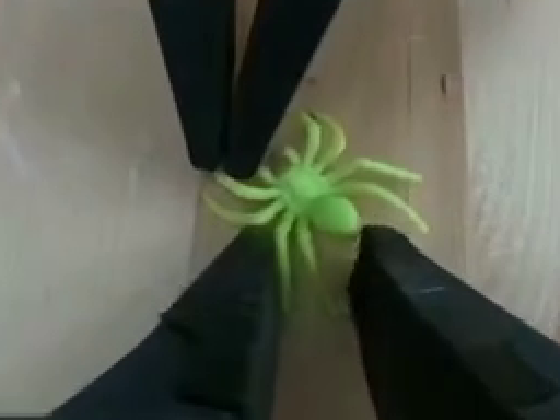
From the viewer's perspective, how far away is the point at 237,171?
0.345ft

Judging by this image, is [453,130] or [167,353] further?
[453,130]

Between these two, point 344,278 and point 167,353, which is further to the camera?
point 344,278

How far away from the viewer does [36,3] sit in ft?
0.395

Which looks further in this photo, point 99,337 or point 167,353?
point 99,337

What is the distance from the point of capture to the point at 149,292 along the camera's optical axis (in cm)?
10.6

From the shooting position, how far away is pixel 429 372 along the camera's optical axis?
80mm

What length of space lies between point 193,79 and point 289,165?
0.072 ft

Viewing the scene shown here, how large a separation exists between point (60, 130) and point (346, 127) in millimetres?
46

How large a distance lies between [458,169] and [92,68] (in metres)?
0.061

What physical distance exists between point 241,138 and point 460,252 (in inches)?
1.43

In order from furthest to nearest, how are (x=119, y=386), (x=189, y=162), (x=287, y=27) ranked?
(x=189, y=162) → (x=287, y=27) → (x=119, y=386)

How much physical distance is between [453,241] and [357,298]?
0.017 metres

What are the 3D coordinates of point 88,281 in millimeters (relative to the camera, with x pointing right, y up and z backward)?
(-28, -10, -106)

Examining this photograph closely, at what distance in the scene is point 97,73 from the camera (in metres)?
0.116

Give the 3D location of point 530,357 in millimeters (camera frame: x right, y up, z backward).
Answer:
(24, -14, -71)

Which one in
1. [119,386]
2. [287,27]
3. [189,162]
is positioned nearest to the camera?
[119,386]

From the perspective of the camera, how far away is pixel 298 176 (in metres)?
0.109

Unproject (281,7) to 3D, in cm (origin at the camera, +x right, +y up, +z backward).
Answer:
(0.0, 2.6, -8.9)

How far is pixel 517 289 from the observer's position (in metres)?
0.105

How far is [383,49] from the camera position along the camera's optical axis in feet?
0.383

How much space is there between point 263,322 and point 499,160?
0.168ft

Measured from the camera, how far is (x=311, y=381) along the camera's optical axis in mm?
102
